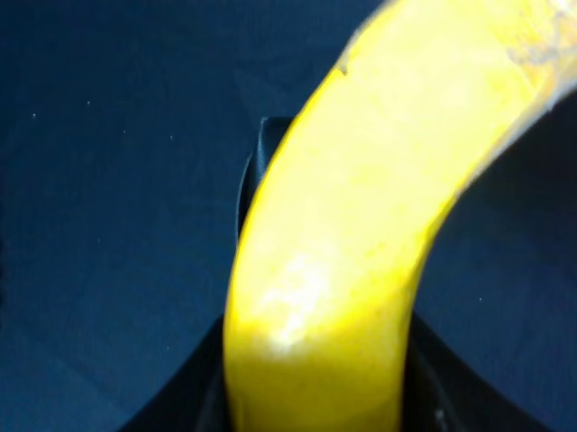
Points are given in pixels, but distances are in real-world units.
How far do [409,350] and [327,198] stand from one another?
0.102ft

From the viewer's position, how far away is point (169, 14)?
0.325 meters

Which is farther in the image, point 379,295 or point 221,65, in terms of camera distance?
point 221,65

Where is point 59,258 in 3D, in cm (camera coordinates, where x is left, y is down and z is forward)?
(13.4, 2.7, 32.5)

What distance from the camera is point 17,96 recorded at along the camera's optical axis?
335mm

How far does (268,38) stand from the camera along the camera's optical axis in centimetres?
31.6

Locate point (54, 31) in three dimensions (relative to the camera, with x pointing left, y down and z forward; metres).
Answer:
(0.141, -0.110, 0.334)

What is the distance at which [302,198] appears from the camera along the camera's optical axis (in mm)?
88

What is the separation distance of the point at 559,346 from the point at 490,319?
0.117 ft

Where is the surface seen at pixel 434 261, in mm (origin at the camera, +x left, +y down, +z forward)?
(-79, 26, 296)

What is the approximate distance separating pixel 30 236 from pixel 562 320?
300 millimetres

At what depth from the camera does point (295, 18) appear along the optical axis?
0.314 metres

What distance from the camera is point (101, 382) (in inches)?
12.49

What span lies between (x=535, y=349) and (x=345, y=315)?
240 mm

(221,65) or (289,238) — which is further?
(221,65)

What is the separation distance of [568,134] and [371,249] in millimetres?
249

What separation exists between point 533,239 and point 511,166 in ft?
0.131

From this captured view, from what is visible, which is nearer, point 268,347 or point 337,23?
point 268,347

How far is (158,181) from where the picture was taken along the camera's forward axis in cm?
32.0

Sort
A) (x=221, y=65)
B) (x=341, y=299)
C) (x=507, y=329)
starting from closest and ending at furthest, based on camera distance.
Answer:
1. (x=341, y=299)
2. (x=507, y=329)
3. (x=221, y=65)

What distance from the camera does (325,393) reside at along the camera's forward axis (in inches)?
3.39

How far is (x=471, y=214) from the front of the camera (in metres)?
0.294

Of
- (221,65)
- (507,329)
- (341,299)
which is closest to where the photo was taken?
(341,299)
